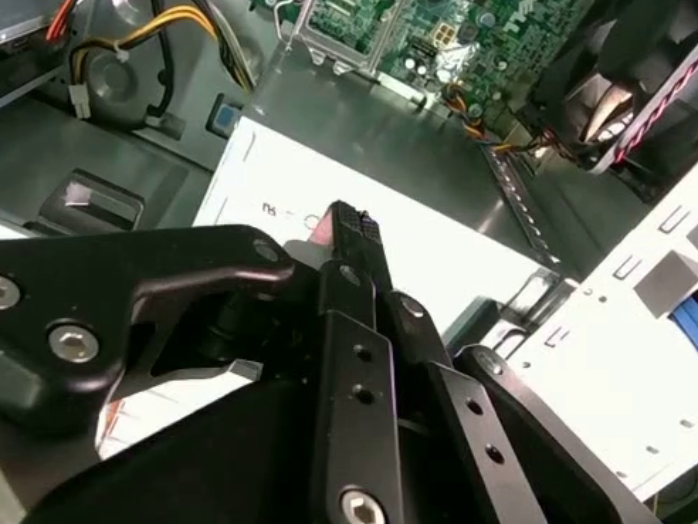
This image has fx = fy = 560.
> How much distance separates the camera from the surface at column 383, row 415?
Around 8.1 cm.
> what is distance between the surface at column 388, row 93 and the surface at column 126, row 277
Around 26.4 cm.
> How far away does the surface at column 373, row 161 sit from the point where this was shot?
Around 22.3 cm.
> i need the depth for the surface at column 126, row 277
Around 8.6 cm.
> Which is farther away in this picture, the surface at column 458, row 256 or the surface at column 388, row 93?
The surface at column 388, row 93.
